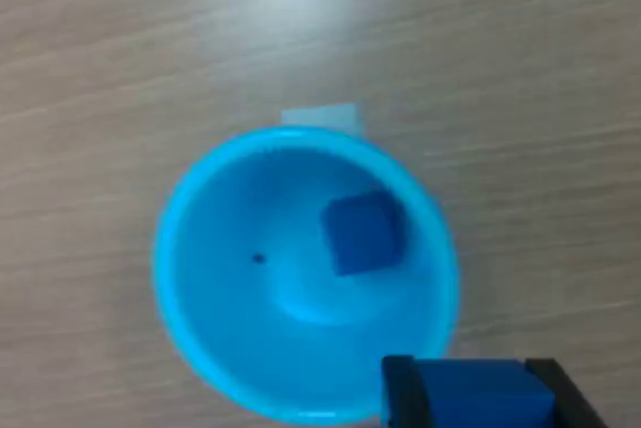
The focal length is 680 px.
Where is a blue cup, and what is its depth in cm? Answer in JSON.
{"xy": [288, 335], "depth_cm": 28.0}
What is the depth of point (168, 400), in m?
0.316
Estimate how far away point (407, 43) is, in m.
0.279
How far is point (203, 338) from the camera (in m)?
0.241
